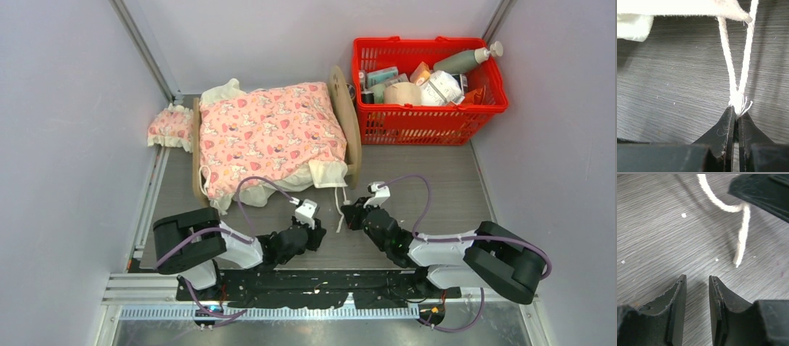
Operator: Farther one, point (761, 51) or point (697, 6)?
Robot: point (761, 51)
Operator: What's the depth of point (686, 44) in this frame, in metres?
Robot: 0.28
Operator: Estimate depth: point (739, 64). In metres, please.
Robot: 0.21
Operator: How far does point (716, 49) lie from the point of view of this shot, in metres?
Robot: 0.24
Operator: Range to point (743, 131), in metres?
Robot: 0.09
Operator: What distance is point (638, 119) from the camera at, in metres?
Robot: 0.29
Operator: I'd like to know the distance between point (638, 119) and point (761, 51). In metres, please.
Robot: 0.19
